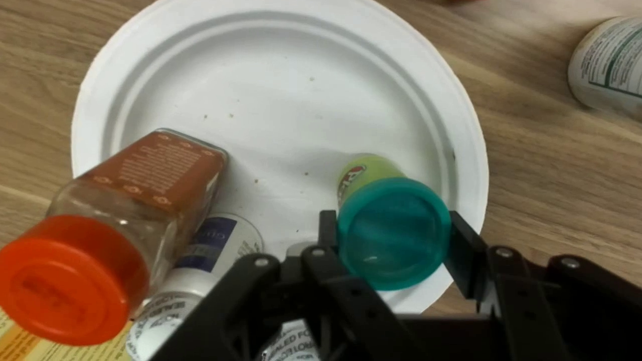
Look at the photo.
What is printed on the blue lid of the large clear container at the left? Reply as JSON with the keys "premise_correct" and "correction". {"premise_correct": false, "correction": "The lid of the large clear container at the left is orange-red, not blue."}
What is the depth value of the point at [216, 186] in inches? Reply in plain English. 8.0 inches from the camera.
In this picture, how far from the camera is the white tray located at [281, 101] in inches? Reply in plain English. Approximately 7.6 inches.
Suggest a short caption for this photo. Robot gripper holding a container over a plate
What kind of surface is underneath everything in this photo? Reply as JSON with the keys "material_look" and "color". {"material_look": "wood grain", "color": "brown"}
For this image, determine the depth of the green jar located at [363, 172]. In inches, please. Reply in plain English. Estimated at 6.9 inches.
